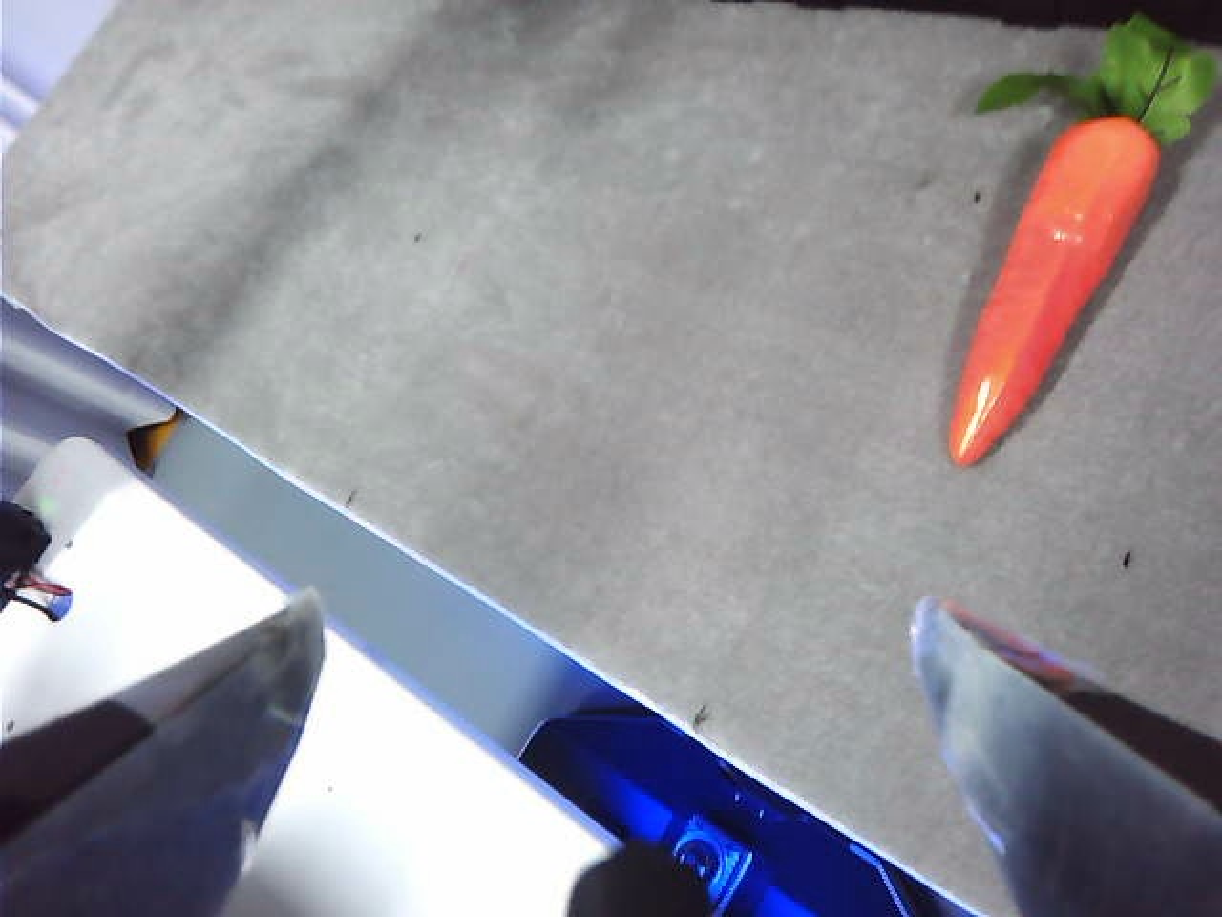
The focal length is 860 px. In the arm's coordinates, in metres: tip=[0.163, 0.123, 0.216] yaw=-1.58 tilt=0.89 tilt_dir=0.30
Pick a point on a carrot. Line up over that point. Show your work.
Carrot: pixel (1060, 258)
Where the gripper would land: (824, 774)
Gap right in the image ≈ 0.107 m
Gap up in the image ≈ 0.169 m
Image right, in the arm's axes = (cos(yaw), sin(yaw)) = (cos(-1.58), sin(-1.58)) = (-0.009, -1.000)
Image up, in the arm's axes = (-sin(yaw), cos(yaw)) = (1.000, -0.009)
Move = gap right × image right + gap up × image up = 0.107 × (-0.009, -1.000) + 0.169 × (1.000, -0.009) = (0.168, -0.109) m
Goal = tip + move = (0.163, 0.123) + (0.168, -0.109) = (0.331, 0.014) m
Length of the move = √(0.168² + (-0.109)²) = 0.200 m
Lined up to begin with (within 0.02 m)? 0.200 ≥ 0.02, so no
